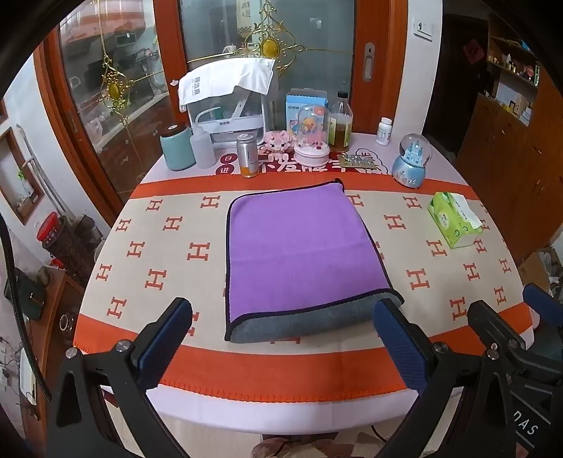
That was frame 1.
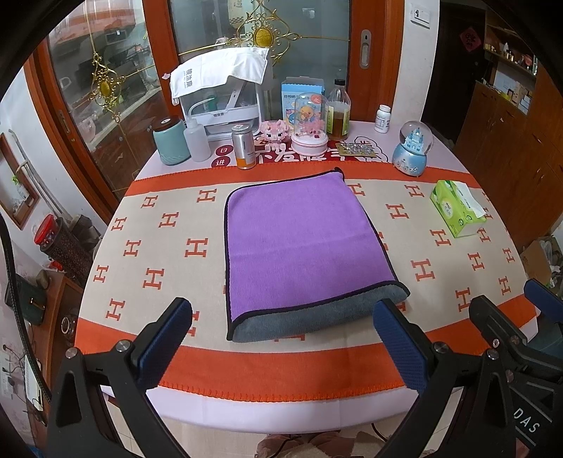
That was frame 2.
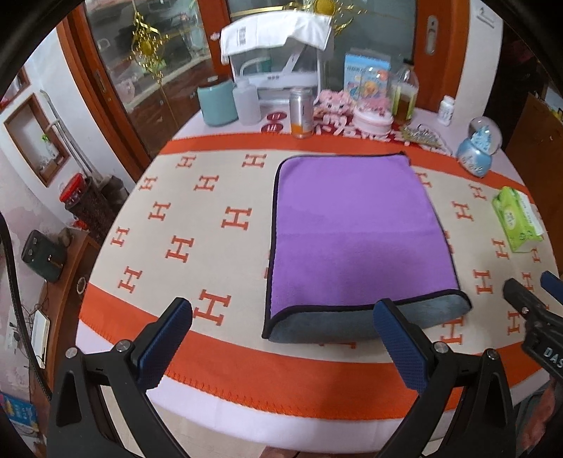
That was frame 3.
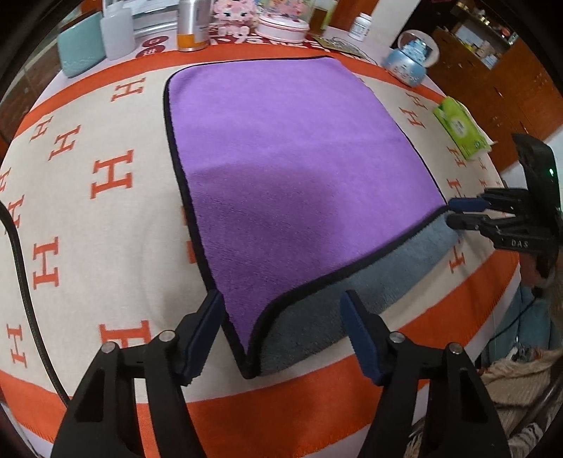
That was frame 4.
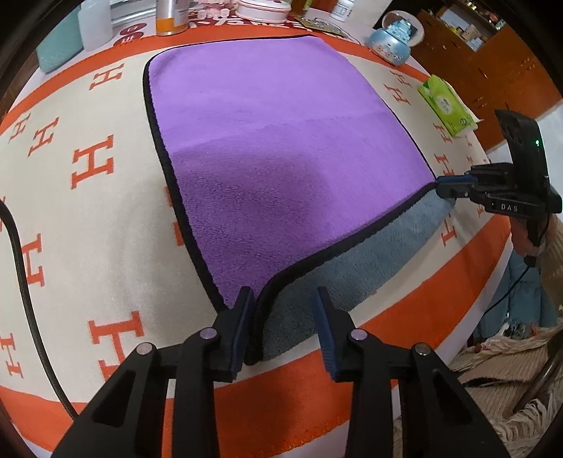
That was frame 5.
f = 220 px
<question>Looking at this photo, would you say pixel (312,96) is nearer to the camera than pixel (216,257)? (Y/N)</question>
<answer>N</answer>
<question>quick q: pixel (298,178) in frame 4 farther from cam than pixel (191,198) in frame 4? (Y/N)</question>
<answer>Y</answer>
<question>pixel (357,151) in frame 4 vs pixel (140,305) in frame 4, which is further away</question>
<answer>Pixel (357,151) in frame 4 is more distant.</answer>
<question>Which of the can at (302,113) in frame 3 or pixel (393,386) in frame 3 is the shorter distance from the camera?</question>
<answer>Closer: pixel (393,386) in frame 3</answer>
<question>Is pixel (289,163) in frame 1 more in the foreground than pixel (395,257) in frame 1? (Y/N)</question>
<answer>N</answer>
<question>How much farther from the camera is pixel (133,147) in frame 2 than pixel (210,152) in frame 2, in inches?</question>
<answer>About 20.8 inches.</answer>
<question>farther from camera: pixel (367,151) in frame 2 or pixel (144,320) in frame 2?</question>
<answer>Pixel (367,151) in frame 2 is more distant.</answer>
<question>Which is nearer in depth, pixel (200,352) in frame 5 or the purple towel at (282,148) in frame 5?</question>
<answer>I'd say pixel (200,352) in frame 5.</answer>
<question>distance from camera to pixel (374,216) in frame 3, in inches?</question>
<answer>Roughly 12.7 inches.</answer>
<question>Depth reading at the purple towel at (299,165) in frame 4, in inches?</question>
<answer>Depth: 7.1 inches.</answer>
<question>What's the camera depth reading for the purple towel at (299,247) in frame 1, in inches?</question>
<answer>I'd say 16.4 inches.</answer>
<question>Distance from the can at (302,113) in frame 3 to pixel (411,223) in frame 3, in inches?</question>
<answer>~12.3 inches</answer>
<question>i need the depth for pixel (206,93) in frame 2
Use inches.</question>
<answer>Roughly 21.1 inches from the viewpoint.</answer>
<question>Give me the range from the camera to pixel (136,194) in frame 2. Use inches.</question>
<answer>Somewhere near 20.8 inches.</answer>
